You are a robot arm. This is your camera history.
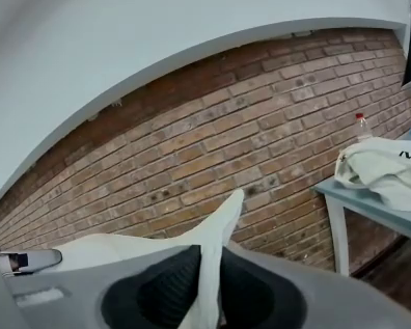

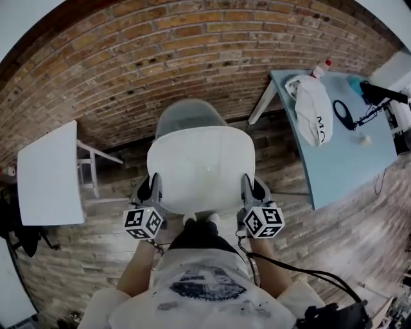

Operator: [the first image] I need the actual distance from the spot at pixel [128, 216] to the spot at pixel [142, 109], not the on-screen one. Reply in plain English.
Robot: Close to 0.500 m.
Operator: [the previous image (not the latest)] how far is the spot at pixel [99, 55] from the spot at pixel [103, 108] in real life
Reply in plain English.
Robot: Straight line: 0.245 m.
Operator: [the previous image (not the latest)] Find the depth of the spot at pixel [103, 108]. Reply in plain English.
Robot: Close to 0.659 m.
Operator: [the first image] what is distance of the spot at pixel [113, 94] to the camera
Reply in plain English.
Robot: Estimated at 0.561 m.
